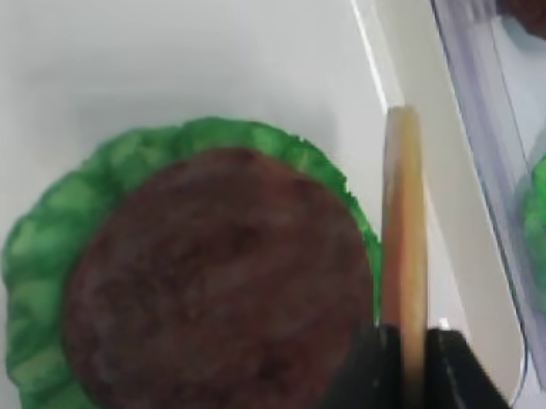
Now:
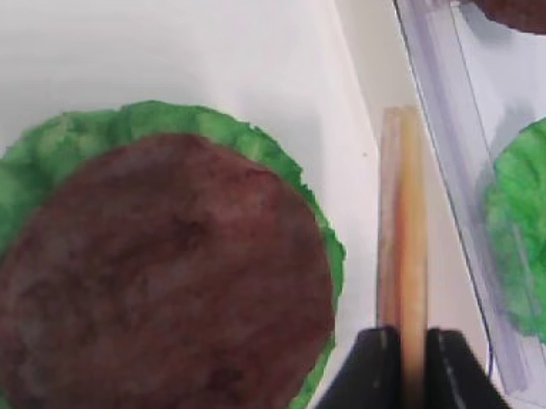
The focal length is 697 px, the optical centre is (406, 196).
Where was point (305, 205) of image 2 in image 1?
[349, 212]
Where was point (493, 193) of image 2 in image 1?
[531, 198]
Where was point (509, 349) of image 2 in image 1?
[545, 348]
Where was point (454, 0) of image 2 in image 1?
[494, 16]
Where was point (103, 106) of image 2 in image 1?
[167, 122]
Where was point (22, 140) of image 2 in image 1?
[96, 153]
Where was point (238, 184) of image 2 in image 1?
[287, 193]
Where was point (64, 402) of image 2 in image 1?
[132, 387]
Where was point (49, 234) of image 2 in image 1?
[120, 237]
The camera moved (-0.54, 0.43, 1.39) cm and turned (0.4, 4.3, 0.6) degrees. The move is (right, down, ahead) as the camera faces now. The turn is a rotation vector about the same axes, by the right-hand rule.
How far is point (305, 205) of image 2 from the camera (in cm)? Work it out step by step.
Match in image 1: (349, 212)
Lens distortion: small
With the camera's turn undone = (349, 212) rotated by (-0.4, -4.3, -0.6) degrees = (296, 218)
Shift in y = 218 - 205 = 13 px
Pixels from centre = 218 - 196 = 22 px
Depth = (focal length · move down - pixels from centre · move ahead) / shift = (697 · 0.43 - 22 · 1.39) / 13 = (299.71 - 30.58) / 13 = 269.13 / 13 = 20.7 cm
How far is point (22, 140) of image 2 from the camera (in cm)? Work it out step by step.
Match in image 1: (96, 153)
Lens distortion: small
With the camera's turn undone = (96, 153) rotated by (-0.4, -4.3, -0.6) degrees = (31, 160)
Shift in y = 160 - 140 = 20 px
Pixels from centre = 160 - 196 = -36 px
Depth = (focal length · move down - pixels from centre · move ahead) / shift = (697 · 0.43 - (-36) · 1.39) / 20 = (299.71 - (-50.04)) / 20 = 349.75 / 20 = 17.5 cm
